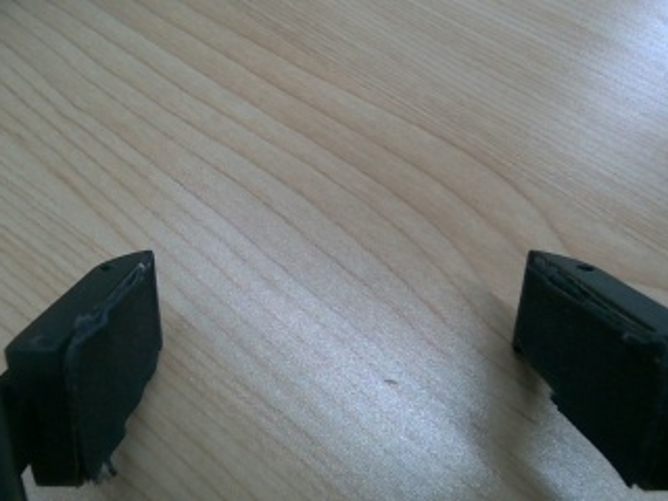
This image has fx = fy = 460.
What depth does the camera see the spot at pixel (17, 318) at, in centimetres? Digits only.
10.0
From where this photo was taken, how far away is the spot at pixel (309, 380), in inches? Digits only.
3.9
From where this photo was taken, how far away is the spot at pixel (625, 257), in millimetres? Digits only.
119
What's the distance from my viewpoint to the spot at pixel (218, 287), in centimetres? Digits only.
10.8
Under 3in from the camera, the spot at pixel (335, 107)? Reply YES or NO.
NO.
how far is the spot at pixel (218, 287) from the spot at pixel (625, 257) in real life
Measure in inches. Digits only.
4.0
